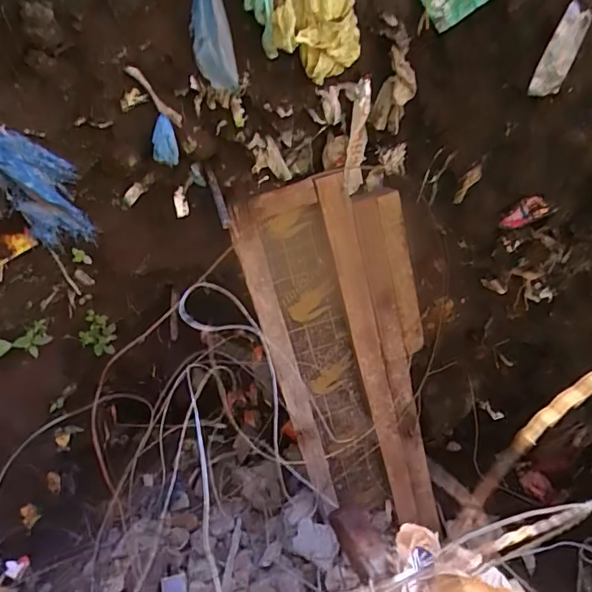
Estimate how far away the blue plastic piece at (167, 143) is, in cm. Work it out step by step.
Endpoints: (162, 114), (167, 165)
True size ≈ 7.8 cm
Size in pixels = sqrt((167 - 162)^2 + (165 - 114)^2) = 51 px
Focal length ≈ 520 px
Depth = focal length * true size / size in pixels = 520 * 7.8 / 51 = 79.5 cm
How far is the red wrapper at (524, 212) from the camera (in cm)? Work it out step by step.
Endpoints: (498, 226), (547, 202)
True size ≈ 8.6 cm
Size in pixels = sqrt((547 - 498)^2 + (226 - 202)^2) = 55 px
Depth = focal length * true size / size in pixels = 520 * 8.6 / 55 = 81.3 cm
